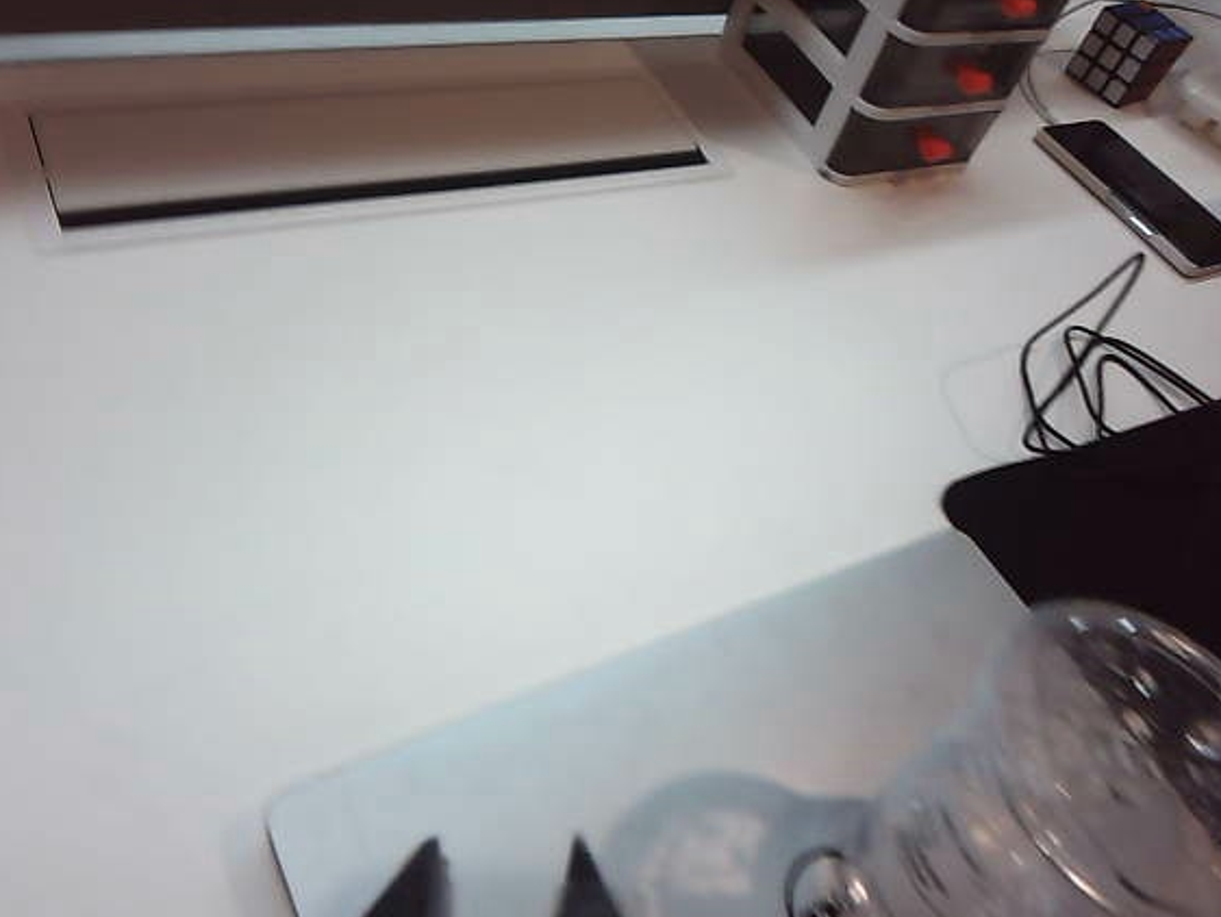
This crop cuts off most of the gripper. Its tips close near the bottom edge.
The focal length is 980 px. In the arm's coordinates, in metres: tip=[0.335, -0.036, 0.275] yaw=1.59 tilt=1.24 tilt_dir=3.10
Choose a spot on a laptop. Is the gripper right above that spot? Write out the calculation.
Laptop: at (759, 700)
Where the gripper would land: below the picture
Offset right in the picture ≈ 0.111 m
Offset up in the picture ≈ 0.155 m
Picture right, in the arm's axes = (cos(yaw), sin(yaw)) = (cos(1.59), sin(1.59)) = (-0.019, 1.000)
Picture up, in the arm's axes = (-sin(yaw), cos(yaw)) = (-1.000, -0.019)
Move = offset right × picture right + offset up × picture up = 0.111 × (-0.019, 1.000) + 0.155 × (-1.000, -0.019) = (-0.157, 0.108) m
Target = tip + move = (0.335, -0.036) + (-0.157, 0.108) = (0.178, 0.072) m
Distance to move = √((-0.157)² + 0.108²) = 0.191 m
Lined up (within 0.02 m)? 0.191 ≥ 0.02, so no
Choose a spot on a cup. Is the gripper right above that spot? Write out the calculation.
Cup: at (1076, 809)
Where the gripper would land: below the picture
Offset right in the picture ≈ 0.144 m
Offset up in the picture ≈ 0.067 m
Picture right, in the arm's axes = (cos(yaw), sin(yaw)) = (cos(1.59), sin(1.59)) = (-0.019, 1.000)
Picture up, in the arm's axes = (-sin(yaw), cos(yaw)) = (-1.000, -0.019)
Move = offset right × picture right + offset up × picture up = 0.144 × (-0.019, 1.000) + 0.067 × (-1.000, -0.019) = (-0.070, 0.143) m
Target = tip + move = (0.335, -0.036) + (-0.070, 0.143) = (0.265, 0.107) m
Distance to move = √((-0.070)² + 0.143²) = 0.159 m
Lined up (within 0.02 m)? 0.159 ≥ 0.02, so no
